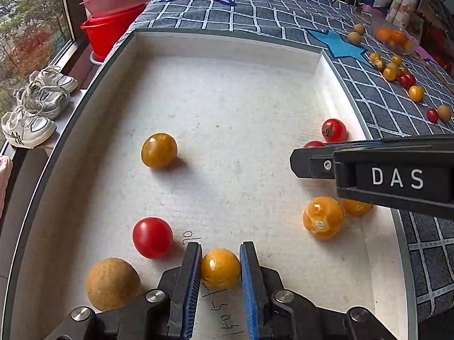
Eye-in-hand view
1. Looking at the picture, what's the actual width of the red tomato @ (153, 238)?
0.8 inches
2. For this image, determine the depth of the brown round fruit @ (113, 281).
3.7 inches
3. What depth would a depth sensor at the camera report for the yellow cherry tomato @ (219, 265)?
4.3 inches
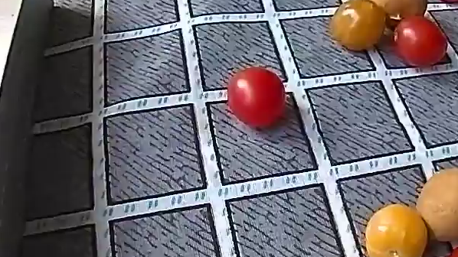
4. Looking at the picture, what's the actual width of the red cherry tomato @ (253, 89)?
0.8 inches
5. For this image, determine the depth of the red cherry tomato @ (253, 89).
6.5 inches
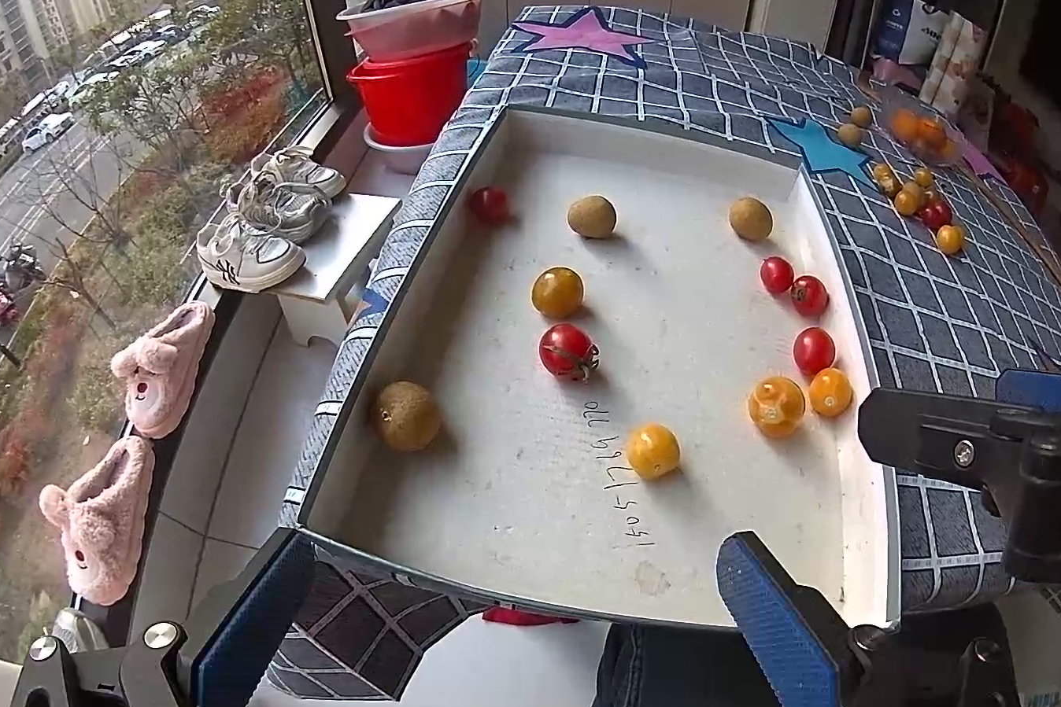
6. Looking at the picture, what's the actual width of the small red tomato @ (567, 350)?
1.0 inches
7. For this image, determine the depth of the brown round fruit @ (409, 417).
6.7 inches
